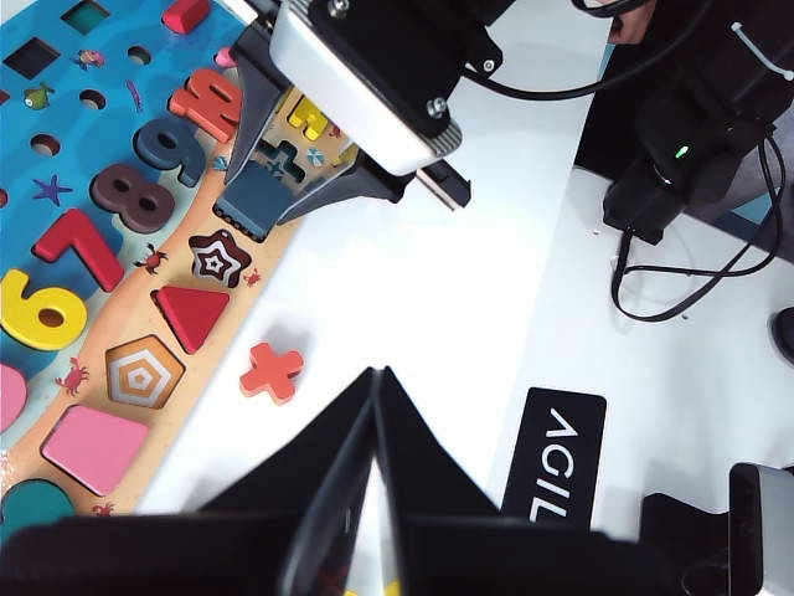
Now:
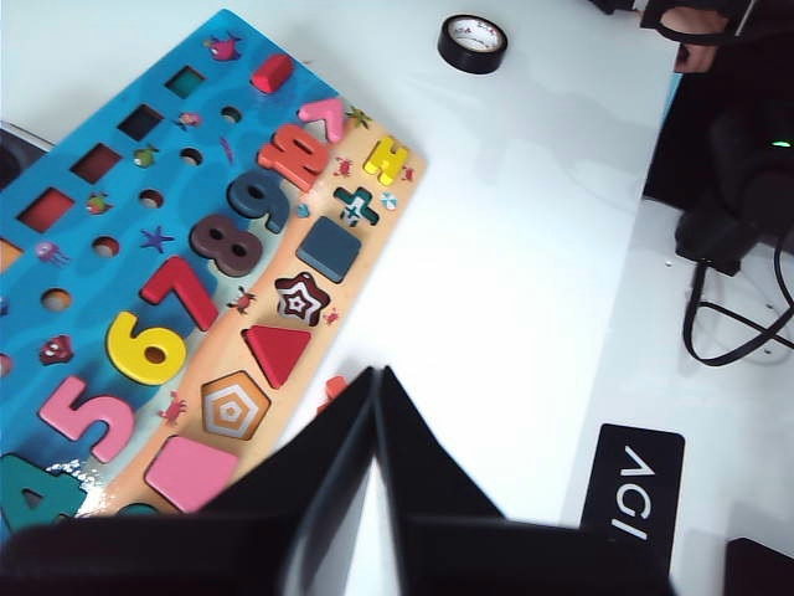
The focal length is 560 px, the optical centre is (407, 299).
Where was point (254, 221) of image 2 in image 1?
[166, 173]
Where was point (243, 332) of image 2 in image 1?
[153, 293]
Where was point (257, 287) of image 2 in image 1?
[169, 245]
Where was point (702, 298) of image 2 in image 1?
[631, 263]
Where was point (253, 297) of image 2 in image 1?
[164, 255]
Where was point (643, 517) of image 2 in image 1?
[566, 476]
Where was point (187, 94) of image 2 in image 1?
[88, 30]
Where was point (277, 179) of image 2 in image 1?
[191, 128]
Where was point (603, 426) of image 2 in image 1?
[530, 389]
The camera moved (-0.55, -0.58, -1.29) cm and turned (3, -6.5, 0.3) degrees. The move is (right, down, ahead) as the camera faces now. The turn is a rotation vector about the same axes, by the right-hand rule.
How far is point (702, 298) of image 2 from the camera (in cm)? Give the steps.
Same point in image 1: (631, 263)
Lens distortion: small
With the camera's turn undone = (631, 263) rotated by (-3, 6.5, -0.3) degrees = (708, 290)
Parallax in y = 290 - 298 = -8 px, too small to triangulate
Depth by eye ≈ 55.7 cm
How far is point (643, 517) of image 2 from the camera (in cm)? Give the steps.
Same point in image 1: (566, 476)
Lens distortion: small
With the camera's turn undone = (566, 476) rotated by (-3, 6.5, -0.3) degrees = (642, 516)
Parallax in x = 642 - 643 = -1 px, too small to triangulate
Depth by eye ≈ 43.1 cm
